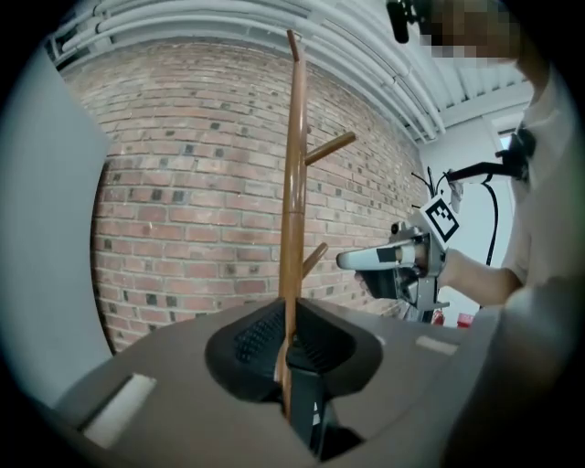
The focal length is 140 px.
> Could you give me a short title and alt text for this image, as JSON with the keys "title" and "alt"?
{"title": "Gripper at a Wooden Stand", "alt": "Wide-angle view of dark gripper fingers around an upright wooden pole with pegs, beside a person holding a device with a square marker in front of a brick wall."}
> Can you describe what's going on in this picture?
A wooden pole with short pegs stands upright in the middle of the view, with dark gripper fingers around its lower part. On the right, a person in a light top holds a device with a black-and-white square marker on it. Behind them is a brick wall, with white pipes running along the ceiling.
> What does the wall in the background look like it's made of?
It looks like it's made of reddish bricks.
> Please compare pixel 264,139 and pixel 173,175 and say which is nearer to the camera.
Pixel 173,175, by the look of it.
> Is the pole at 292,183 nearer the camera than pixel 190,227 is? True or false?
True
